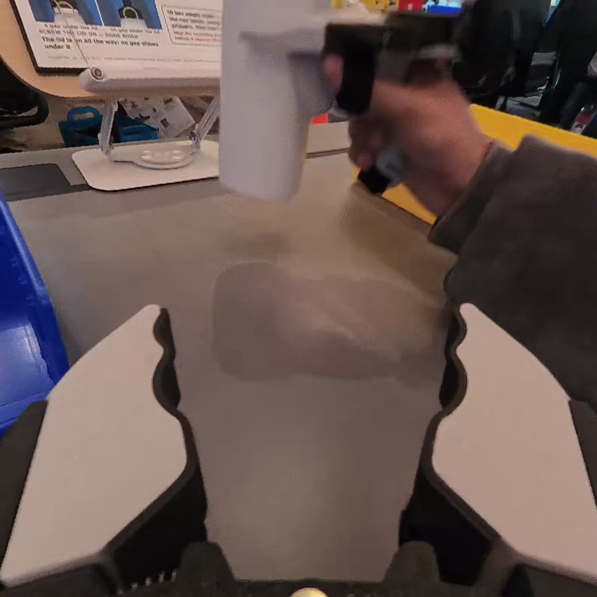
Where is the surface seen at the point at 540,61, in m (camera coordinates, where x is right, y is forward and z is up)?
(1.720, 2.968, 1.646)

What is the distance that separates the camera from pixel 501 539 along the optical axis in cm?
5.7

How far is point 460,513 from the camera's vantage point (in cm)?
6.1

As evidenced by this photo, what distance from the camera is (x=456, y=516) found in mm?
62

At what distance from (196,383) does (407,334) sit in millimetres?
176

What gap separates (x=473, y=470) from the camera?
0.067m

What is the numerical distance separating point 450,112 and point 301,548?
289 millimetres

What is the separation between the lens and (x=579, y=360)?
27.3 centimetres

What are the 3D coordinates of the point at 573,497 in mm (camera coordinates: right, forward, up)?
(45, 62, -33)

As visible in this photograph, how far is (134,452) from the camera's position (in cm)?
7.4

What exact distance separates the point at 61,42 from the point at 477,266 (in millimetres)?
460

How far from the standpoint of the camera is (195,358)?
30.4 centimetres

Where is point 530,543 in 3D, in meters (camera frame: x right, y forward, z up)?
(0.034, 0.056, -0.037)

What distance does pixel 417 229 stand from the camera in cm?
51.2

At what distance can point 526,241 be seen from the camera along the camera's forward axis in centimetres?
27.8
